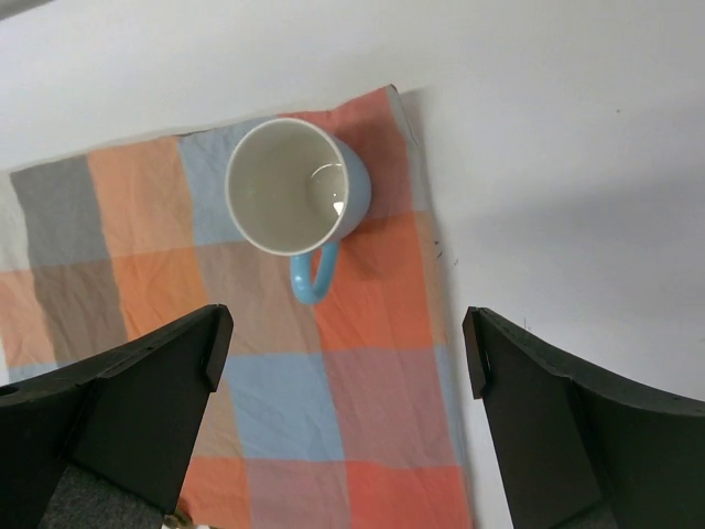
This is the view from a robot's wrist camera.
Question: Say the depth of point (x=579, y=237). Give it in cm. Roughly is fine. Just the number.
Answer: 32

Question: how far apart point (x=462, y=419) and point (x=508, y=395)
Give it in cm. Roughly is fine. Just the number.
Answer: 26

Question: what depth is point (x=631, y=163) at
Give it in cm. Roughly is fine. Just the number.
Answer: 30

Question: Measure point (x=579, y=237) to point (x=631, y=163), straight line. Give it in cm. Roughly is fine. Just the number.
Answer: 6

Question: Please tell me whether point (x=462, y=419) or point (x=508, y=395) is farther from the camera.
Answer: point (x=462, y=419)

